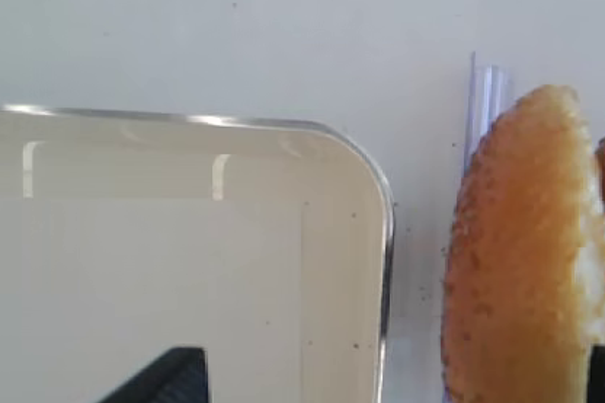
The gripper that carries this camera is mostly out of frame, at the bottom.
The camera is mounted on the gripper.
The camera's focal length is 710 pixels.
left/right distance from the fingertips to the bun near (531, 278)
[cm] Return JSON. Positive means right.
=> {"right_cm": 2.5}
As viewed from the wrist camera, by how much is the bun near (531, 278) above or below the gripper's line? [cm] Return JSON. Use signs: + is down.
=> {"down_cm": -1.6}
